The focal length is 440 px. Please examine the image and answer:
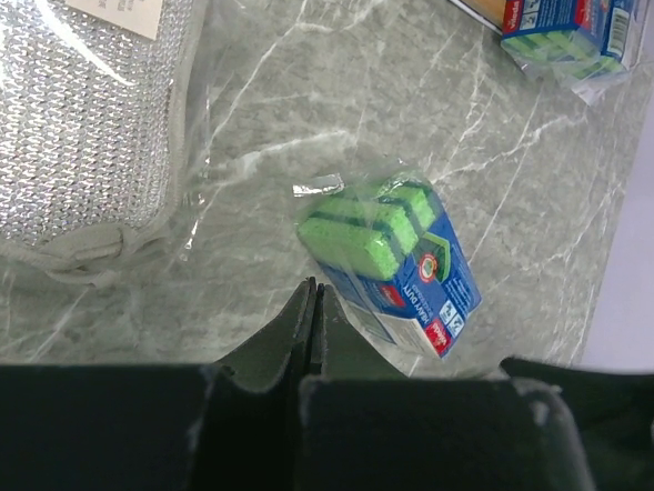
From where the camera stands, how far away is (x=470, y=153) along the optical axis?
1.372 ft

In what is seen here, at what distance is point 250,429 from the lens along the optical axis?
50 mm

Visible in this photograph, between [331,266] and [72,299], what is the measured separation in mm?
156

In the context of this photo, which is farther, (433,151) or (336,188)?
(433,151)

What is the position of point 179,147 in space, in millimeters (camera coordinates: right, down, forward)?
(-62, -42, 184)

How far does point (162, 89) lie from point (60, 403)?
0.543 feet

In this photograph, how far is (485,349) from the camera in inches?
19.73

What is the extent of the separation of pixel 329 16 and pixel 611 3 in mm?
296

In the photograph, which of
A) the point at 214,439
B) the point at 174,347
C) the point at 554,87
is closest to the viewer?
the point at 214,439

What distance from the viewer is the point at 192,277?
25.7 centimetres

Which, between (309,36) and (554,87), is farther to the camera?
(554,87)

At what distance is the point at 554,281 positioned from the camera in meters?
0.599

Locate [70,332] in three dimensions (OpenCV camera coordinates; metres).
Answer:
(-0.129, 0.044, 0.220)

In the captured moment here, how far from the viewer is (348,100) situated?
31.1 centimetres

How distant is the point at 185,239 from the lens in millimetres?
251

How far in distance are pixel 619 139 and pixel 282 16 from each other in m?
0.648

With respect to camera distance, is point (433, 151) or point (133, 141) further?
point (433, 151)

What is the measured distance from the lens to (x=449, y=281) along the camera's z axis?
297mm

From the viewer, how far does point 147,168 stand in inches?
6.88

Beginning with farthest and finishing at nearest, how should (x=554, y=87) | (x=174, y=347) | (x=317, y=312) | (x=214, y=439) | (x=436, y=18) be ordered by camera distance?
(x=554, y=87) > (x=436, y=18) > (x=174, y=347) > (x=317, y=312) > (x=214, y=439)

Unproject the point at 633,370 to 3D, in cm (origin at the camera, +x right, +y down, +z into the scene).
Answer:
(50.1, 20.4, 69.4)

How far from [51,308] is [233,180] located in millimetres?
116

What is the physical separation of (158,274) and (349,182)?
150 mm
